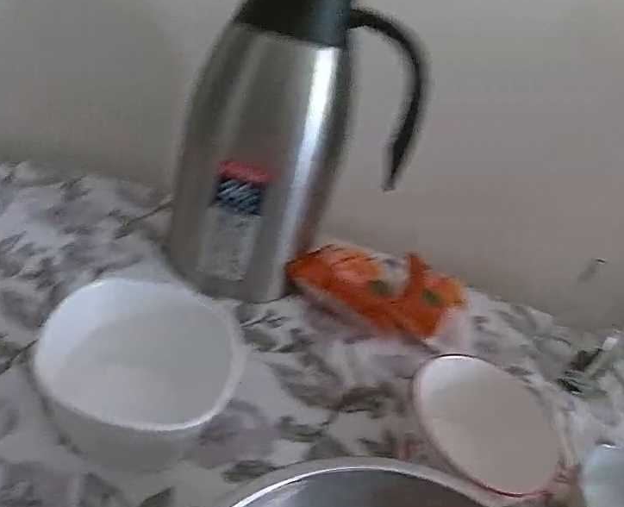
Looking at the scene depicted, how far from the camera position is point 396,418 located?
1.205 feet

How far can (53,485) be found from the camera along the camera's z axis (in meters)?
0.242

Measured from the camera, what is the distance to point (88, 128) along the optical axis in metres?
0.532

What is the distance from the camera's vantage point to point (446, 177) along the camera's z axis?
552 mm

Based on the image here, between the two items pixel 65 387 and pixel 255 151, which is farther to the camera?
pixel 255 151

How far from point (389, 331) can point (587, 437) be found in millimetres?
215

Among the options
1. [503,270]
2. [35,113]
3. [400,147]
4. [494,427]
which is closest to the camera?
[494,427]

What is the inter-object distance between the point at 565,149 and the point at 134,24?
1.508 ft

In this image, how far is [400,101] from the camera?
1.693 feet

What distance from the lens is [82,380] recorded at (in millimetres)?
308

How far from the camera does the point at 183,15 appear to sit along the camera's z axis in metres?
0.476

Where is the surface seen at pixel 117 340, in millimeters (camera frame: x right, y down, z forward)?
(-125, 54, 322)

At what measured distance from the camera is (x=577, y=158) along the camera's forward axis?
1.739 ft

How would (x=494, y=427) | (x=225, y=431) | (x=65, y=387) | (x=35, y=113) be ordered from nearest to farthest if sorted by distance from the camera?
1. (x=65, y=387)
2. (x=225, y=431)
3. (x=494, y=427)
4. (x=35, y=113)

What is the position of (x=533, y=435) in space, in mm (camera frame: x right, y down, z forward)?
(158, 117, 329)

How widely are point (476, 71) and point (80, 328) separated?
43.1 cm

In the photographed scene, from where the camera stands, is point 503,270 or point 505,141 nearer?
point 505,141

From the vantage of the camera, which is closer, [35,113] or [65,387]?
[65,387]

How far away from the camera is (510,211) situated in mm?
566

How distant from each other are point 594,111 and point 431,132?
18.7 centimetres

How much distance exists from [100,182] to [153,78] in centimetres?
12.3

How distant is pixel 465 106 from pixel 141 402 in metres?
0.415

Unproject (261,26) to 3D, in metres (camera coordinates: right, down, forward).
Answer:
(-0.029, -0.157, 0.339)
